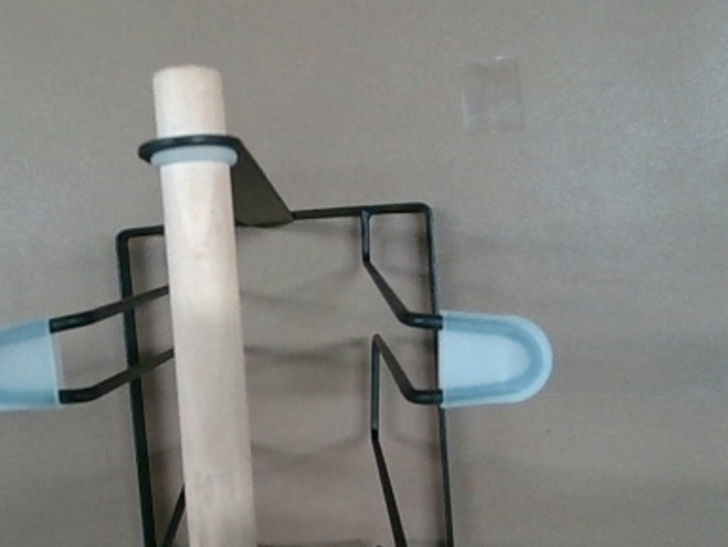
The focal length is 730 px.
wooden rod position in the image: 202,385
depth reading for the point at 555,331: 31 centimetres
